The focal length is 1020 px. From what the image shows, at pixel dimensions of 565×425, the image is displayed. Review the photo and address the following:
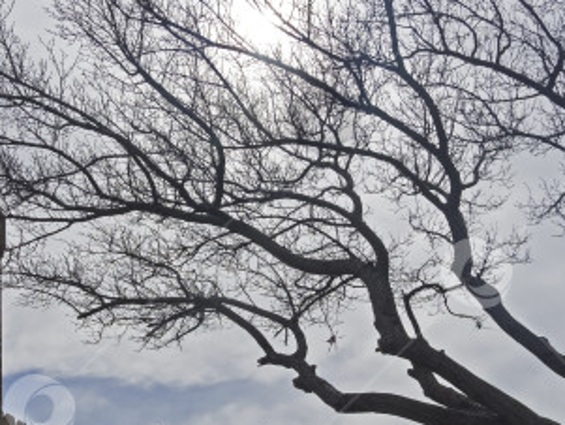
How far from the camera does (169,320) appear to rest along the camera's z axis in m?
9.36

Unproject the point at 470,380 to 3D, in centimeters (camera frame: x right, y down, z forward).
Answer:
(148, 135, 832)

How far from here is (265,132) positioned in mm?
9406

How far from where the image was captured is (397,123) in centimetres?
935

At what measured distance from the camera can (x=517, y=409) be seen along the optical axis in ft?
26.8

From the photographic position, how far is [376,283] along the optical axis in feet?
29.0

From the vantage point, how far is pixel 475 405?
340 inches

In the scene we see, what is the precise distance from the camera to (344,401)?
8751 mm

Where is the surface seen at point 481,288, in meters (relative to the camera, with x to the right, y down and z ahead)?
(1.69, 0.67, 9.03)

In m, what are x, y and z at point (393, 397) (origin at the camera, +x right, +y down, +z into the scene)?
(0.92, 1.56, 8.66)

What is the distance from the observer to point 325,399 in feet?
29.1

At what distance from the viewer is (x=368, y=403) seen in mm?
8659
